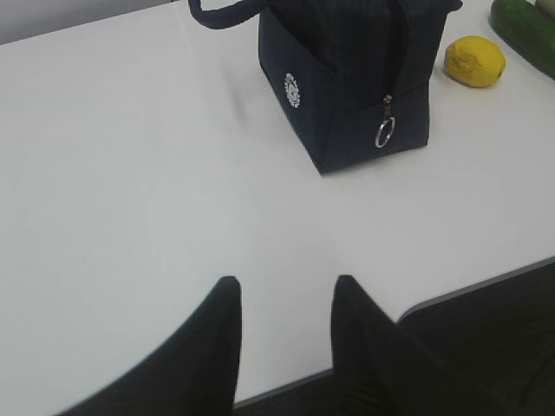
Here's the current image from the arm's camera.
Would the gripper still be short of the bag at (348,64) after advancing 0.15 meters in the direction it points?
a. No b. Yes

b

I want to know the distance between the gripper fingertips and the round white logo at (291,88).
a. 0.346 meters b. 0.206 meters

a

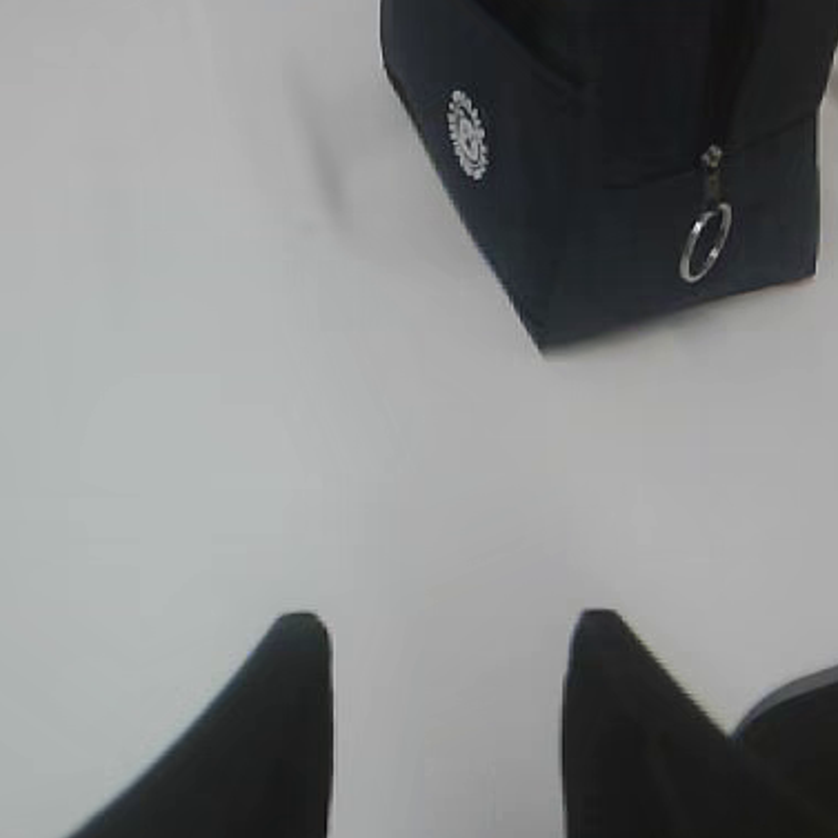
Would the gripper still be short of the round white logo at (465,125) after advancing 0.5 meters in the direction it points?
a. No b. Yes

a

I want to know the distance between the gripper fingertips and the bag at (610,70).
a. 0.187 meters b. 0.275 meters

b

